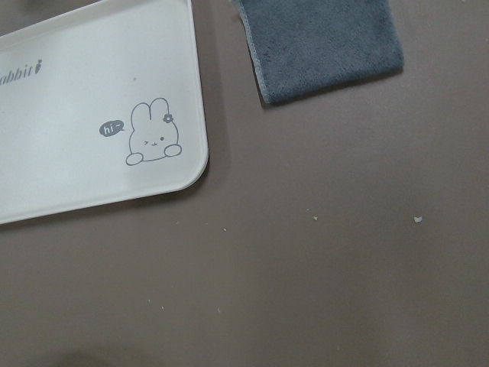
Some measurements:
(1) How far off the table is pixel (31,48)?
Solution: Its height is 0 mm.
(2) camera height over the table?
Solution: The camera is at 299 mm.
